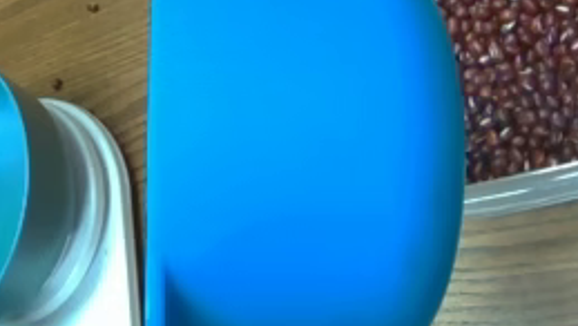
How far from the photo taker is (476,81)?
323mm

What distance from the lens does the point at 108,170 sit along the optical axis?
0.42 m

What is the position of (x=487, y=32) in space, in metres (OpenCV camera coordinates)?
(0.083, -0.056, 0.325)

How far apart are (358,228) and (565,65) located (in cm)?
24.3

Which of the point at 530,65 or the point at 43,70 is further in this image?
the point at 43,70

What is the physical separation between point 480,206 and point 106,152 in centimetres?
22.5

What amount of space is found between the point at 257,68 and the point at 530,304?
283 mm

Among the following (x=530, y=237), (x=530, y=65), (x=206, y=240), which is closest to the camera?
(x=206, y=240)

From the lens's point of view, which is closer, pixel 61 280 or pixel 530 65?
pixel 530 65

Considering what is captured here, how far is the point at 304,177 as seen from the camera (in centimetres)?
9.4

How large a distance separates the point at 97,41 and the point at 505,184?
29.4 cm

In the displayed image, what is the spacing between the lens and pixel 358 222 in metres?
0.10

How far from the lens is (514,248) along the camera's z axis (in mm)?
352

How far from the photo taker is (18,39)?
0.51 meters

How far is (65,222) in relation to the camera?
38.7 cm

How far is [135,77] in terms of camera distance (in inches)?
18.04

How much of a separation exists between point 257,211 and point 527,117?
0.794 ft

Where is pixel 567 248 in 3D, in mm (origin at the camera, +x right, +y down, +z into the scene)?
(120, 37, 343)

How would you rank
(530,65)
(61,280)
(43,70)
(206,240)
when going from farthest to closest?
(43,70)
(61,280)
(530,65)
(206,240)

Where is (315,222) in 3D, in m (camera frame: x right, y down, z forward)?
(0.003, 0.007, 0.095)

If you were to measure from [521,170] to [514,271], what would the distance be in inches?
2.45

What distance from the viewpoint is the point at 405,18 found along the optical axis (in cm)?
10.4

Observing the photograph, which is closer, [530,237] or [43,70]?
[530,237]
